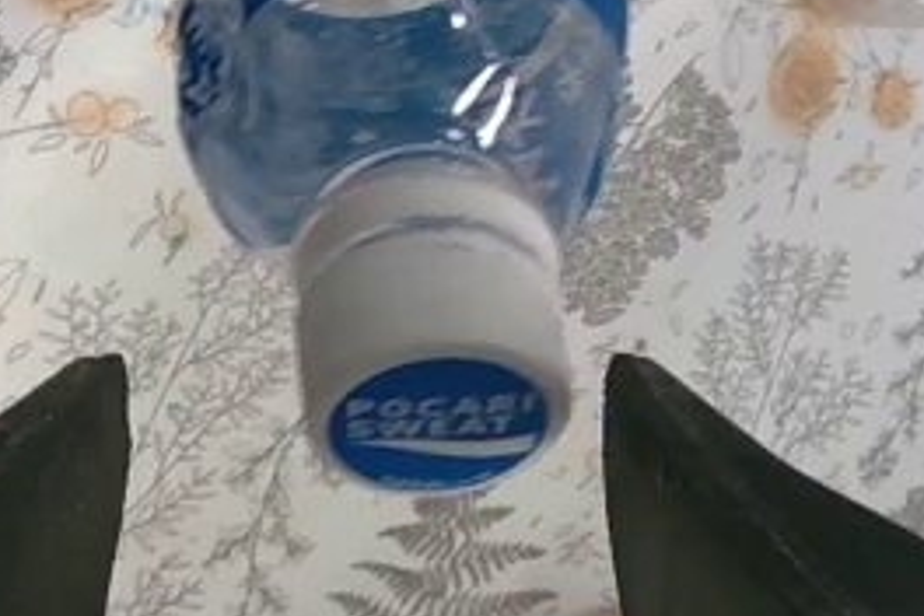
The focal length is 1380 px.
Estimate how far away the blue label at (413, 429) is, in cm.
15.1
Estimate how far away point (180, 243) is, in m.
0.406
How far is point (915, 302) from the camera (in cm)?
50.5
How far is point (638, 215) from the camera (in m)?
0.458
